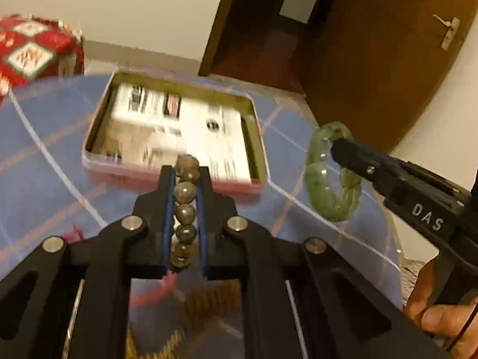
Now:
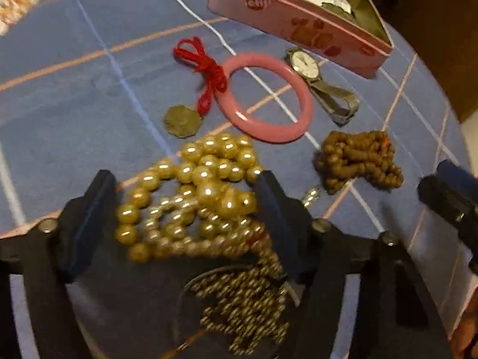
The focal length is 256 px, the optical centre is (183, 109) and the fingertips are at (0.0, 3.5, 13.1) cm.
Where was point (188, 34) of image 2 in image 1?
[69, 220]
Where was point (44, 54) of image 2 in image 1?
out of view
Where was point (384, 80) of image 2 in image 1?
[271, 196]
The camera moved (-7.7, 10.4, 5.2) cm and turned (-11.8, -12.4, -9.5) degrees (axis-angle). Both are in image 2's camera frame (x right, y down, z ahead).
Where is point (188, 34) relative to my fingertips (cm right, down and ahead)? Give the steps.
In image 1: (69, 220)
Lens distortion: too large to triangulate
Depth ≈ 20.2 cm
Right of the camera ≈ 0.4 cm
Down from the camera ≈ -6.1 cm
Offset = (right, down, depth) − fingertips = (0.4, -6.1, 20.2) − (0.0, 3.5, 13.1) = (0.4, -9.6, 7.1) cm
Between the fingers? no
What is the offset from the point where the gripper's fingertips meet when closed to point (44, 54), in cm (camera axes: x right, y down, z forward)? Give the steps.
In image 1: out of view, so can't triangulate
Depth ≈ 16.0 cm
Right of the camera ≈ -9.9 cm
Down from the camera ≈ -3.9 cm
Offset = (right, down, depth) − fingertips = (-9.9, -3.9, 16.0) − (0.0, 3.5, 13.1) = (-9.9, -7.4, 2.9) cm
Between the fingers? no
